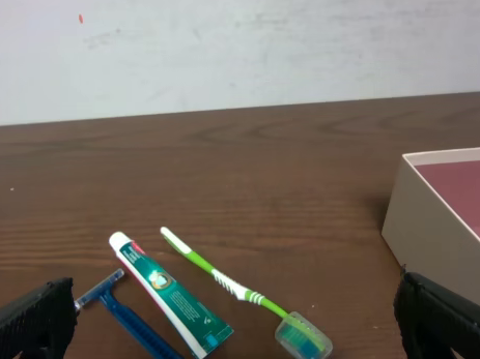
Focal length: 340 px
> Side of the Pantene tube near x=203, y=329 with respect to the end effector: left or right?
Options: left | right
left
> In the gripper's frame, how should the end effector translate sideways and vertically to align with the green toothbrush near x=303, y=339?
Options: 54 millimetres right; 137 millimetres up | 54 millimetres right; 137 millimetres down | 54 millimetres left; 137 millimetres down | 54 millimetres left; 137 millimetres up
54 millimetres right; 137 millimetres down
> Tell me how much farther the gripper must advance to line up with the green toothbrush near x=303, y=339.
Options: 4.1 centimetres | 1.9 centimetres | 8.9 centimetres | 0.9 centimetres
8.9 centimetres
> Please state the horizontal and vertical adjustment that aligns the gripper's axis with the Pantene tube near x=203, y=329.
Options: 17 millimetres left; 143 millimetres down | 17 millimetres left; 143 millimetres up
17 millimetres left; 143 millimetres down
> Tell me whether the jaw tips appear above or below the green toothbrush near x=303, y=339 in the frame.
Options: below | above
above
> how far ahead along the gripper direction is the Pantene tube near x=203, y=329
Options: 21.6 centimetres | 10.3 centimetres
10.3 centimetres
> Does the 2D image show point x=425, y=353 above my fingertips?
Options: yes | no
no
